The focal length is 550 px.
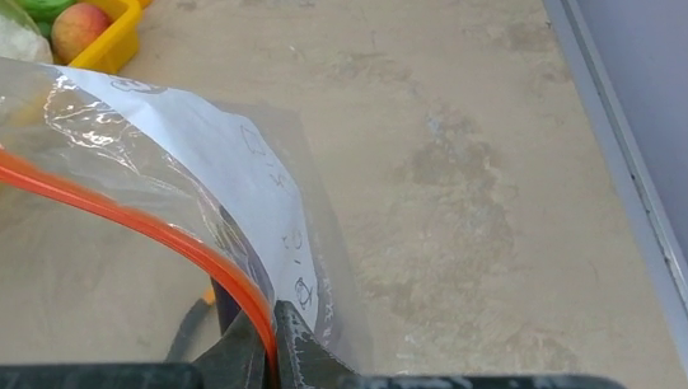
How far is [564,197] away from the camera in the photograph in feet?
1.738

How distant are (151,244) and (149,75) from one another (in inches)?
7.55

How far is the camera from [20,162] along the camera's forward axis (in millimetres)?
111

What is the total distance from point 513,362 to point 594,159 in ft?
0.707

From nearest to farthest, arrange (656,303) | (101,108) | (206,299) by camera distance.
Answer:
1. (101,108)
2. (206,299)
3. (656,303)

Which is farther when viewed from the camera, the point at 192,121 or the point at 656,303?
the point at 656,303

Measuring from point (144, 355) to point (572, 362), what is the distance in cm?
34.3

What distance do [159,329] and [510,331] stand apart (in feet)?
0.946

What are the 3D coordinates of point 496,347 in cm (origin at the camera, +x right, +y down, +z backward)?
(12.1, 12.3, -46.5)

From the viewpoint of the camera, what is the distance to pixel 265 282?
12.7 centimetres

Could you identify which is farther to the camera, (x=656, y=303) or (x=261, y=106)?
(x=261, y=106)

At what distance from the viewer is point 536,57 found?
0.602m

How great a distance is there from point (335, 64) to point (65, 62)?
0.275m

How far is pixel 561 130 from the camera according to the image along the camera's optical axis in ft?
1.845

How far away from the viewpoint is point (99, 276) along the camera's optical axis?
463 millimetres

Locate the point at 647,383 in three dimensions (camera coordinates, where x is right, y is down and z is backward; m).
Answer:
(0.234, 0.146, -0.462)

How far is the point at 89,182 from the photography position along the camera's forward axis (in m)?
0.119

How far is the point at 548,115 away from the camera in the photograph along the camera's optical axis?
570mm

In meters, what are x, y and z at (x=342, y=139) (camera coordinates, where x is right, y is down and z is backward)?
(-0.003, -0.054, -0.541)

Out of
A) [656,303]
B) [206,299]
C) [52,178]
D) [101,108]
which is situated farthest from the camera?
[656,303]

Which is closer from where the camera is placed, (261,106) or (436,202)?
(436,202)

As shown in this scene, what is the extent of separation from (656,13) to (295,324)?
1.930ft

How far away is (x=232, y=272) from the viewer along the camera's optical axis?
116 millimetres
